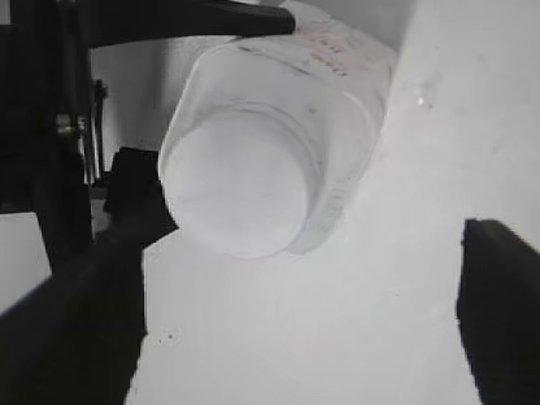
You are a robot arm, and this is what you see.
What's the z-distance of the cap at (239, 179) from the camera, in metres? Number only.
0.16
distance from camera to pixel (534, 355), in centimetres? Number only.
9
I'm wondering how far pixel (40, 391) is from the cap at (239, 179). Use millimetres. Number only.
87
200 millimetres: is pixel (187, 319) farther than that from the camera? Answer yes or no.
yes
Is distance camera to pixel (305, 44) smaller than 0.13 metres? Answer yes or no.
no
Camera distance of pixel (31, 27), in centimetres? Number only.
20
